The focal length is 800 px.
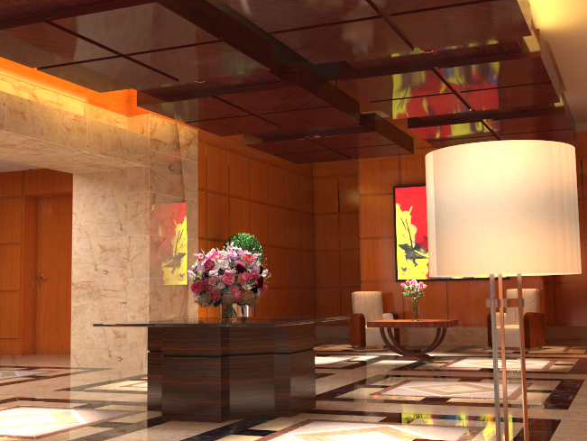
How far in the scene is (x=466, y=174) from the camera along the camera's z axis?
1.69m

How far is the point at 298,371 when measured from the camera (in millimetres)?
6415

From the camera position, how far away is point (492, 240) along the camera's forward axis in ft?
5.42

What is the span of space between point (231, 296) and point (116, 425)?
4.41 ft

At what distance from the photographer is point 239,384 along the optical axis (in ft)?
20.4

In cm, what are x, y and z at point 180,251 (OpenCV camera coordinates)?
(-165, 45, 1177)

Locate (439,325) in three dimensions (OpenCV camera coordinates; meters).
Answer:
(2.01, 1.44, 10.98)

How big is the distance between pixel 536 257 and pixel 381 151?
11.7 m

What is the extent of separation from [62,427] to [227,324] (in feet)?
4.77

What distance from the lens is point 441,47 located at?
7.61m

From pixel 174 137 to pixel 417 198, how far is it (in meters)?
4.82

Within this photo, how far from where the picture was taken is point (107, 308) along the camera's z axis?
11202 millimetres

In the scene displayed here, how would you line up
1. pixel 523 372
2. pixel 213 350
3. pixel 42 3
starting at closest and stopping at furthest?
pixel 523 372, pixel 213 350, pixel 42 3

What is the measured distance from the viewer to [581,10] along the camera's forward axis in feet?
30.2

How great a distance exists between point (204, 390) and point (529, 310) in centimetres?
813

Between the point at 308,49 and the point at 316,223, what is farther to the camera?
the point at 316,223

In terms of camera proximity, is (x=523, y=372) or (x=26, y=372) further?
(x=26, y=372)

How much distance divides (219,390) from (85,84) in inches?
168

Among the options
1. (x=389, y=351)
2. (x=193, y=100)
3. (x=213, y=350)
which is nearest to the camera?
(x=213, y=350)

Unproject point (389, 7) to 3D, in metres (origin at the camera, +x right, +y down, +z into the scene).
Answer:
(0.79, -1.75, 6.53)

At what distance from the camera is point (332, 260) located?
681 inches

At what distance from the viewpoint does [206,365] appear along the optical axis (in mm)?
6108

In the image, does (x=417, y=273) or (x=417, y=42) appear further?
(x=417, y=273)
